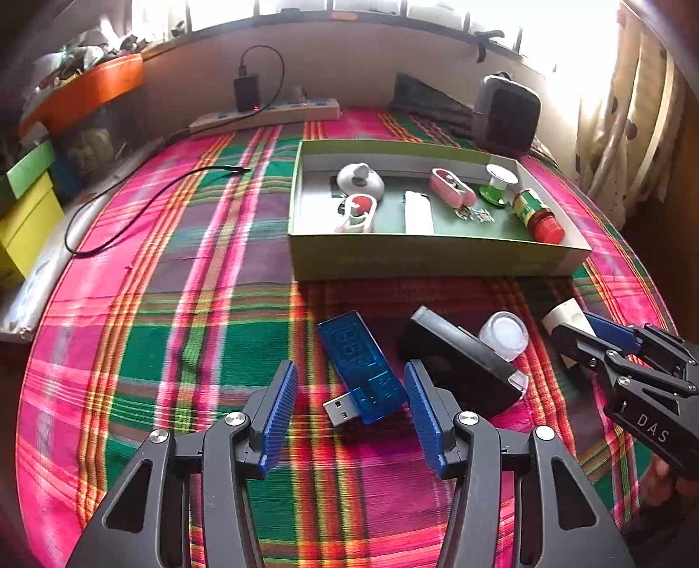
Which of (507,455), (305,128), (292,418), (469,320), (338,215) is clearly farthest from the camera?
(305,128)

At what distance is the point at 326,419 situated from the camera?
11.6 centimetres

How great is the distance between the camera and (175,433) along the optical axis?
102 mm

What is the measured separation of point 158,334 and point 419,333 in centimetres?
15.0

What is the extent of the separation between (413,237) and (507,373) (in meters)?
0.084

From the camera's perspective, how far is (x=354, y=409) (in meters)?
0.112

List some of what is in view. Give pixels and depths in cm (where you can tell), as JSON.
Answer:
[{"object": "power strip", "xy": [271, 116], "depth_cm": 35.0}, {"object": "small white jar", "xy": [504, 334], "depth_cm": 12.7}, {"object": "blue see-through USB meter", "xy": [362, 372]}, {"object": "loose black cable", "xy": [139, 216]}]

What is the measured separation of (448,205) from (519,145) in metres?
0.277

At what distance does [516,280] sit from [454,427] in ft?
0.481

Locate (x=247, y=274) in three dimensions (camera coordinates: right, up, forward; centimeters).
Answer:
(-6.5, 1.5, 16.5)

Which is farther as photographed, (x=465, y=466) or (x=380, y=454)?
(x=380, y=454)

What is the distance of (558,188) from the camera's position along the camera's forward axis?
30.8cm

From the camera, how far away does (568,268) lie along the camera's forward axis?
0.565ft

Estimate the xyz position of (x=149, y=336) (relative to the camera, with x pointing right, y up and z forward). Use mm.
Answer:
(-125, -25, 133)

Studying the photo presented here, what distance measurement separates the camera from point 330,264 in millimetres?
151

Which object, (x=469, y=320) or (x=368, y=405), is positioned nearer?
(x=368, y=405)

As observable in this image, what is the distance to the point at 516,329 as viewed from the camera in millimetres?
129

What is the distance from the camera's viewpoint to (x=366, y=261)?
0.152m
